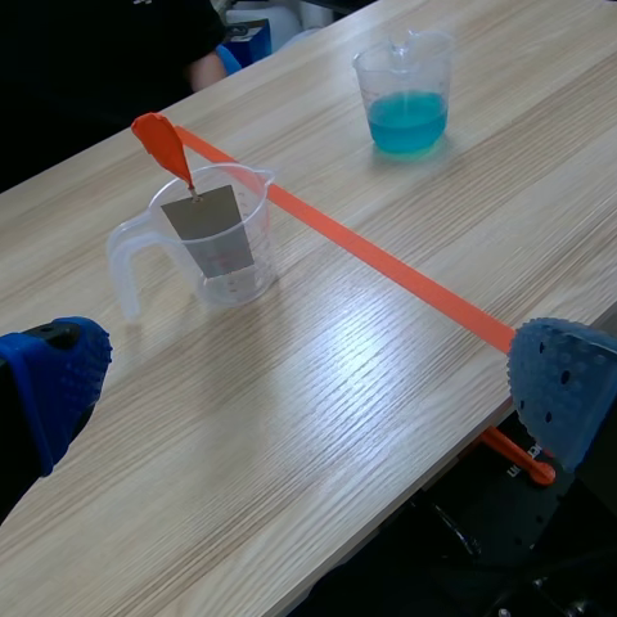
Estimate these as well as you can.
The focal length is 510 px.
What would you say the width of the cup at [402, 77] is?
approx. 7.9 centimeters
Can u tell how long the cup at [402, 77] is
approx. 11.3 centimeters
Distance of the cup at [402, 77] from the lens?
approx. 44.9 centimeters
